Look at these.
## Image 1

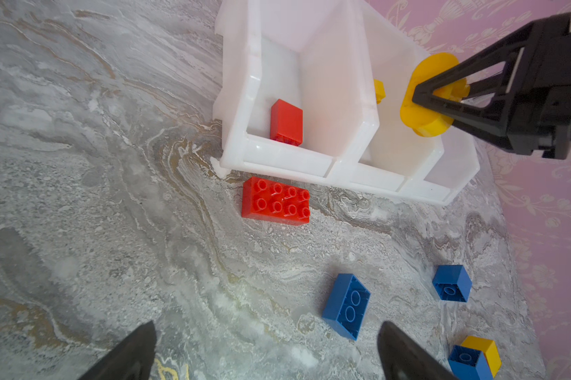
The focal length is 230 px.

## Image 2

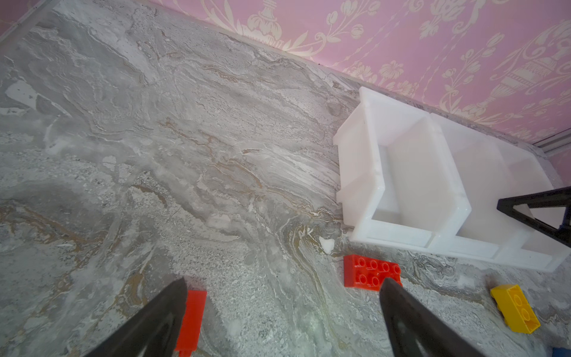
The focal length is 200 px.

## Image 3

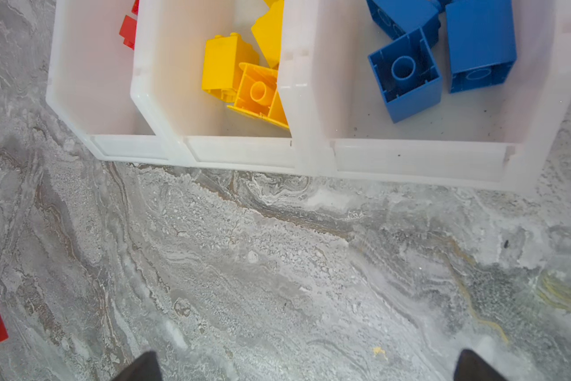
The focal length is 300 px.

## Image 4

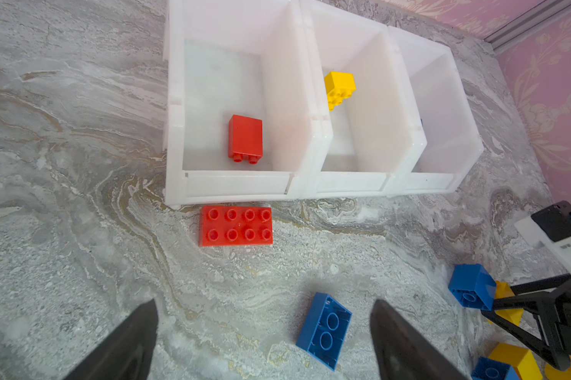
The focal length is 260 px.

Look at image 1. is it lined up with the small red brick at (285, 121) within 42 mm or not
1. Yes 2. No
2
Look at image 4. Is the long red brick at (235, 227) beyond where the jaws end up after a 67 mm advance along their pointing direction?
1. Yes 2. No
1
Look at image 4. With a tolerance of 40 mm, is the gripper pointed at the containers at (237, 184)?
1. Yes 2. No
1
